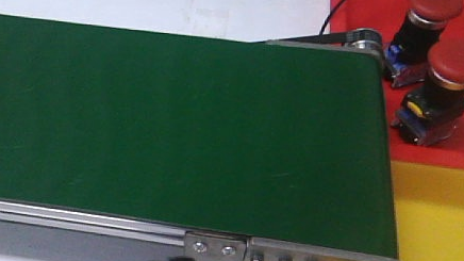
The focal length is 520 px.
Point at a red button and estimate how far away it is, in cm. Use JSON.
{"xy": [435, 2], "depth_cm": 37.6}
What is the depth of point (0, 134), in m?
0.316
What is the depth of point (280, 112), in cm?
32.5
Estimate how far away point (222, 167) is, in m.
0.301
